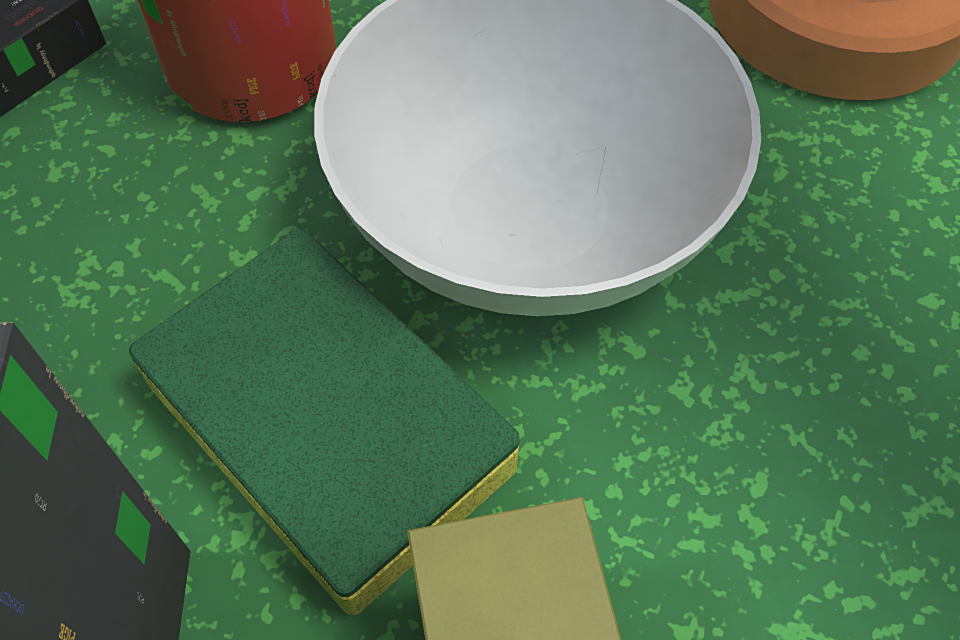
(1) The sponge at [327, 414] — depth? Report lengths in cm. Answer in JSON.
Solution: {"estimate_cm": 31.9}
(2) Estimate the real-world distance between the point at [388, 86] and the bowl at [537, 145]. Report lengths in cm. Answer in JSON.
Solution: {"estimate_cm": 6.6}
(3) Could you estimate how far the bowl at [537, 145] is from the camera? Report lengths in cm. Answer in JSON.
Solution: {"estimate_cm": 40.8}
(4) Estimate depth: the point at [702, 97]. Report lengths in cm. Answer in JSON.
Solution: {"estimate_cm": 37.5}
(5) the camera and the point at [741, 219] less than 80 centimeters apart? Answer in JSON.
Solution: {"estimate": true}
(6) I need the actual distance from the point at [896, 178] to the point at [579, 158], not the on-screen one. Report lengths in cm. Answer in JSON.
Solution: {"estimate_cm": 12.9}
(7) Please compute the straight-line distance between the point at [741, 219] and the sponge at [327, 414]. Report lengths in cm. Answer in JSON.
Solution: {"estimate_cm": 18.4}
